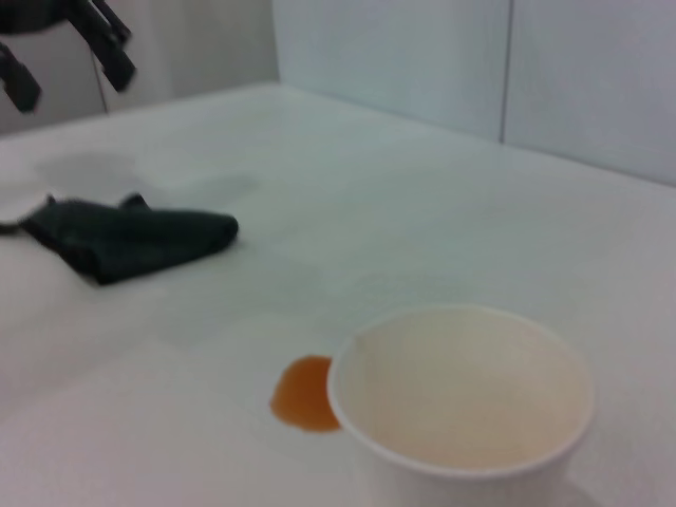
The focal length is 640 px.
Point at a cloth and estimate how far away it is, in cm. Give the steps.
Position in the image: (111, 243)
Opposite edges: (38, 241), (236, 236)
Apparent span = √((236 - 38)² + (241 - 236)²) = 198 px
Physical span ≈ 13.8 cm
Distance = focal length × physical span / apparent span = 640 × 13.8 / 198 = 44.6 cm
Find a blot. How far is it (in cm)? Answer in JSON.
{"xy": [299, 404], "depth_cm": 30.0}
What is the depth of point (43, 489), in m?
0.264
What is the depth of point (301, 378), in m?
0.316
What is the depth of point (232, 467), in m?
0.269
